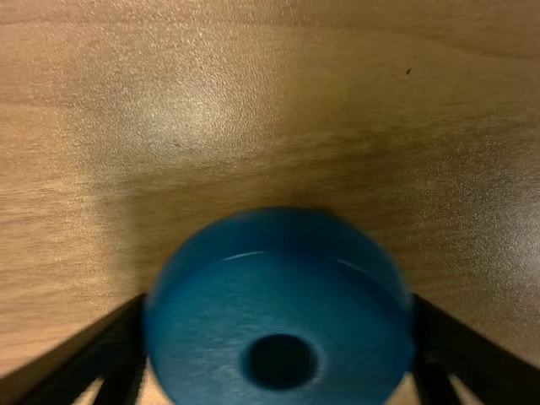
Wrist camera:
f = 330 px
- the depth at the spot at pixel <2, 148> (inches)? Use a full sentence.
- The distance from the camera to the spot at pixel <2, 148> comes out to 2.9 inches.
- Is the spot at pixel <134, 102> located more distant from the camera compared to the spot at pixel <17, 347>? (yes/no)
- No
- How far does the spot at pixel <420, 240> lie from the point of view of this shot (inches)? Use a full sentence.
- Seen from the camera, the spot at pixel <420, 240> lies at a depth of 3.3 inches.
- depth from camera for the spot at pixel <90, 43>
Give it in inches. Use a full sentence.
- The distance from the camera to the spot at pixel <90, 43> comes out to 2.6 inches.
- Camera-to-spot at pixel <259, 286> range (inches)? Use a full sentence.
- Seen from the camera, the spot at pixel <259, 286> lies at a depth of 2.6 inches.
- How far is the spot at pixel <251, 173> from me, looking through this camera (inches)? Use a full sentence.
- From where the picture was taken, the spot at pixel <251, 173> is about 3.0 inches away.
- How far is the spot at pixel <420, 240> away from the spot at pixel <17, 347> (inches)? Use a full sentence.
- From the spot at pixel <420, 240> to the spot at pixel <17, 347> it is 4.8 inches.
